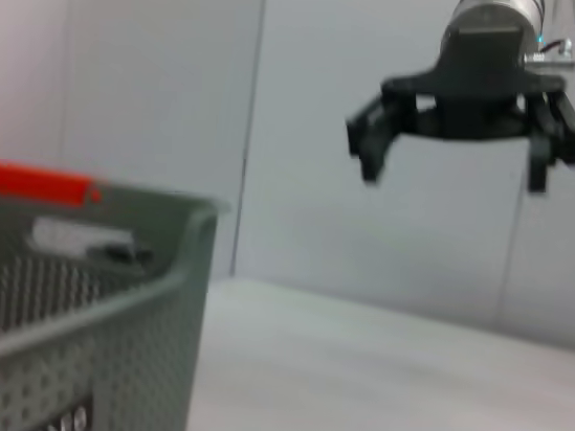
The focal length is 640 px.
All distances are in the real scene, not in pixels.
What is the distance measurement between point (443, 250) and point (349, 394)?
0.351m

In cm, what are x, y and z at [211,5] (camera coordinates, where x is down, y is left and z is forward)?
(-26.6, 9.7, 80.9)

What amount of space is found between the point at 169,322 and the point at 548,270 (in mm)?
637

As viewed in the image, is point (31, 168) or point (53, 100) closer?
point (31, 168)

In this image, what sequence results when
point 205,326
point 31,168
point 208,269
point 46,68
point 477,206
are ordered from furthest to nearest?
point 477,206 → point 205,326 → point 46,68 → point 31,168 → point 208,269

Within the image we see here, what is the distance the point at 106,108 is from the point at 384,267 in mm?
455

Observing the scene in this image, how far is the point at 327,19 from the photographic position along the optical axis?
0.903m

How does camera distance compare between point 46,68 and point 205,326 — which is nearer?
point 46,68

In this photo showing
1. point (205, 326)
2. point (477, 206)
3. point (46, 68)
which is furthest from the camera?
point (477, 206)

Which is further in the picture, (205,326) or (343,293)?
(343,293)

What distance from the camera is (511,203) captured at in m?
0.855

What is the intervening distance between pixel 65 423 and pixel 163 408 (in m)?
0.100

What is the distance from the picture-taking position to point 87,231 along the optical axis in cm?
66.4

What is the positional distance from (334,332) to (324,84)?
1.174ft

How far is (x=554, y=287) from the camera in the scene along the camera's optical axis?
2.792ft

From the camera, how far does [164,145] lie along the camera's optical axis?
2.505ft

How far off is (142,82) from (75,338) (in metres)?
0.479

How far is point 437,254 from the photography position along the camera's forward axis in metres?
0.891

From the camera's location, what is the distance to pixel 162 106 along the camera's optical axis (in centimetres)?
74.6

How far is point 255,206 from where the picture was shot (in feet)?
3.168

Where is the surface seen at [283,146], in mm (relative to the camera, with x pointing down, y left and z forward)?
(-102, 6, 942)

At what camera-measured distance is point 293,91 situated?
3.046ft

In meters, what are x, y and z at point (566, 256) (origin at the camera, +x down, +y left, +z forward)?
(0.053, -0.359, 0.843)
